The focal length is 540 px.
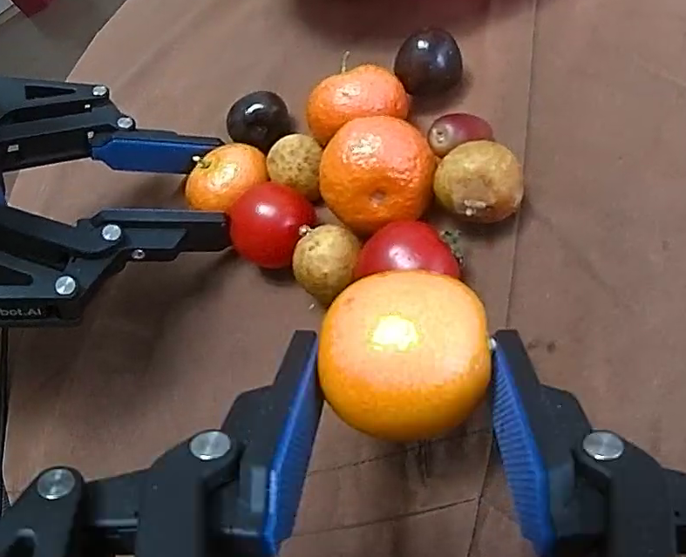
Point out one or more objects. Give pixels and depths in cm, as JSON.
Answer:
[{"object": "smooth round orange", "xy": [402, 354], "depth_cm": 10.5}]

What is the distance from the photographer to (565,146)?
171 mm

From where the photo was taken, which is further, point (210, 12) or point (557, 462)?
point (210, 12)

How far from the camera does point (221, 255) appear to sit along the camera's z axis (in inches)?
8.78

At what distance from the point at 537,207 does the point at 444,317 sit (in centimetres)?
8.1

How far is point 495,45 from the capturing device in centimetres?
20.5

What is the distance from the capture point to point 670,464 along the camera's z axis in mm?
117

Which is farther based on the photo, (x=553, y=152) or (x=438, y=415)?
(x=553, y=152)

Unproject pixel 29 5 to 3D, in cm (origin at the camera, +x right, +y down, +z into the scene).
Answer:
(-188.2, -148.1, 241.0)

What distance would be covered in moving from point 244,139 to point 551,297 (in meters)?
0.148

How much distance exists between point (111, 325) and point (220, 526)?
0.625 ft

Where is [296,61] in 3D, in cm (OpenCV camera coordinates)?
(-2.6, -11.1, 26.0)

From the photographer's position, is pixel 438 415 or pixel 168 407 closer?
pixel 438 415

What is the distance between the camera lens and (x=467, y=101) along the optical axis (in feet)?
0.654

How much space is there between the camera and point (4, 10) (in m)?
2.757

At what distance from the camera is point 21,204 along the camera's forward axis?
0.345 metres

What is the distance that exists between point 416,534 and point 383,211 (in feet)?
0.329

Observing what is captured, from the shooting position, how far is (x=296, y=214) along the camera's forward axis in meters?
0.185
